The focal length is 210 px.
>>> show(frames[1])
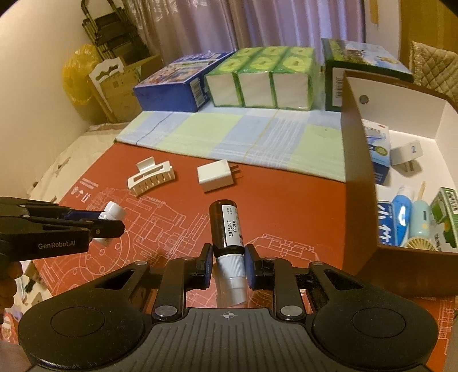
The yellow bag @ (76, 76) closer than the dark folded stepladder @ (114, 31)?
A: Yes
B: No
A

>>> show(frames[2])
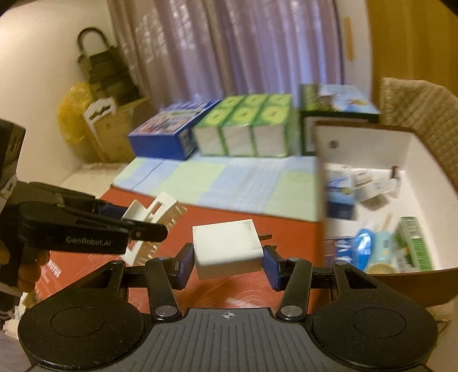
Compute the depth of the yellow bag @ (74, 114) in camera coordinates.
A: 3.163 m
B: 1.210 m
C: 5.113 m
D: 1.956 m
B

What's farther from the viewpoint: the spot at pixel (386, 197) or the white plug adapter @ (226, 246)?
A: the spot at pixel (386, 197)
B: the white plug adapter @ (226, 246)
A

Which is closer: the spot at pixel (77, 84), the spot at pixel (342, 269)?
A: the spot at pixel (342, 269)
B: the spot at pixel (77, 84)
A

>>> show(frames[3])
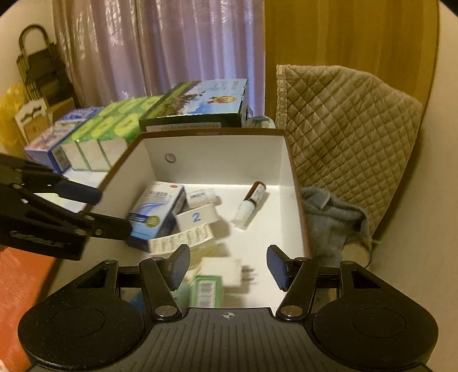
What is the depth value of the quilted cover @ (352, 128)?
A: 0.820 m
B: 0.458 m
B

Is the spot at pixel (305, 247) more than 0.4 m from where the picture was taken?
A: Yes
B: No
B

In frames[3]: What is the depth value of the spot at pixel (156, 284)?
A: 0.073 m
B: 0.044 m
A

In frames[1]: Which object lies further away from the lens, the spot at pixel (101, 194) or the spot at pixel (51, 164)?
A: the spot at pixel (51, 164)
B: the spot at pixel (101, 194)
A

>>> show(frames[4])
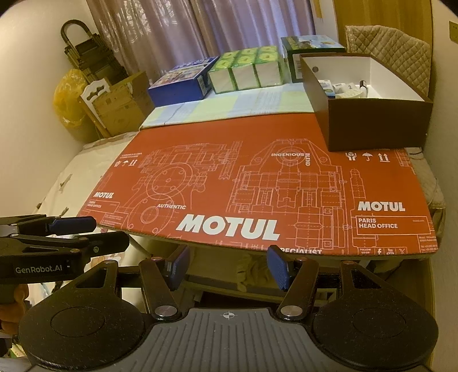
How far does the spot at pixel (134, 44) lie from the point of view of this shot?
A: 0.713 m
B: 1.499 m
B

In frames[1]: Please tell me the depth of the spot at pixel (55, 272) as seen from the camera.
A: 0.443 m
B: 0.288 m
B

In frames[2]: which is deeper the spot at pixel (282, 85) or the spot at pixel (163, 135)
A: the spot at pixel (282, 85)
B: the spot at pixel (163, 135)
A

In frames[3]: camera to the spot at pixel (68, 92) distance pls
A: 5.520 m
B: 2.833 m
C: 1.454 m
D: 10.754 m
C

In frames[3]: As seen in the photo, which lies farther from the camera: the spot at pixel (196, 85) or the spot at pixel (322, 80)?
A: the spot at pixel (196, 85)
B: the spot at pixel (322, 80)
A

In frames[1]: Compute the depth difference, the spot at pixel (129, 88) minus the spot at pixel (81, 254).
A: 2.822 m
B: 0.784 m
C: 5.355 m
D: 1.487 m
B

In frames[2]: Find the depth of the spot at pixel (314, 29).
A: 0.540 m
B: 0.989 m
B

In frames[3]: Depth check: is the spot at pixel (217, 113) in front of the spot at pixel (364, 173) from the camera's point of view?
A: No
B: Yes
B

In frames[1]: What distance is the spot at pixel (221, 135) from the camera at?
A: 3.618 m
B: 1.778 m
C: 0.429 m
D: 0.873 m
C

